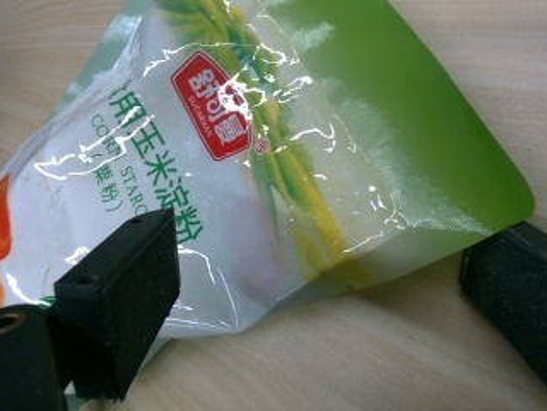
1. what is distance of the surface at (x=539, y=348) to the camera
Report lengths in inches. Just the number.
2.6
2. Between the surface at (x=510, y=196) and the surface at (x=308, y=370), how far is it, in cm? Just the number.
8.1
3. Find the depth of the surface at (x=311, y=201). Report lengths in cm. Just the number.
9.9
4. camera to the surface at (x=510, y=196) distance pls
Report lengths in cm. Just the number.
8.3
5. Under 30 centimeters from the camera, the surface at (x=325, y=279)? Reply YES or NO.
YES
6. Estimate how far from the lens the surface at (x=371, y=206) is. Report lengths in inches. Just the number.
3.6
